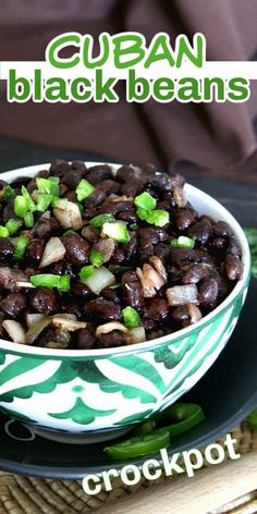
Give me the width of the black bean at (102, 310), please. In meters, please. Leave out the unit.
0.01
How long is it, the chopped green pepper at (138, 445), in meters? Leave out the unit.
0.03
